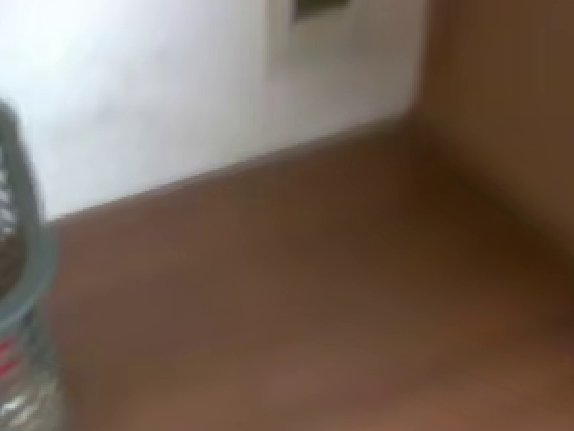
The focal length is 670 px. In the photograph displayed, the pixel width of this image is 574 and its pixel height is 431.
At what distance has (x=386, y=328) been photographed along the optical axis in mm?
744

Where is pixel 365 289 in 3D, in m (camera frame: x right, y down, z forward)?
(0.086, 0.084, 0.786)

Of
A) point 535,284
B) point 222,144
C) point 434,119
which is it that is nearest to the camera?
point 535,284

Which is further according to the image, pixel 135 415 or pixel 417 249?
pixel 417 249

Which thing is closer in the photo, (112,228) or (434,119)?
(112,228)

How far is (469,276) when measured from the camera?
802 mm

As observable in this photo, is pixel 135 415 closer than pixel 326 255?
Yes

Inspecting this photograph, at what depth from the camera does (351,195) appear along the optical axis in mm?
909

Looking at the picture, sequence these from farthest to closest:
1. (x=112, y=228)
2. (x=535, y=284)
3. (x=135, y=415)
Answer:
1. (x=112, y=228)
2. (x=535, y=284)
3. (x=135, y=415)

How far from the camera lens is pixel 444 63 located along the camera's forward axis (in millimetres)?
968

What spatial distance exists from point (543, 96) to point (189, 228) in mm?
433

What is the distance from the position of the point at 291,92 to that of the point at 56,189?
0.337 metres

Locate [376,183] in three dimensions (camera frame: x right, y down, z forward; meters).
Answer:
(0.112, -0.041, 0.928)

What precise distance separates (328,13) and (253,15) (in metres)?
0.103

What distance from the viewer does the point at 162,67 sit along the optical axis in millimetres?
816

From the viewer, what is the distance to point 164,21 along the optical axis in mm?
781

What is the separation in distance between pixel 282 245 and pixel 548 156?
1.042 ft

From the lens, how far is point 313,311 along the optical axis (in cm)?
75.9

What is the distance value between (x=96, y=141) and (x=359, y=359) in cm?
41.5

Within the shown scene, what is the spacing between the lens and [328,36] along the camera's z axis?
0.902m

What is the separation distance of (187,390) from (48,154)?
35.0 centimetres

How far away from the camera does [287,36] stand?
0.871 meters

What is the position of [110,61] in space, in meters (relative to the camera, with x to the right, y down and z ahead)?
(-0.206, -0.181, 0.777)
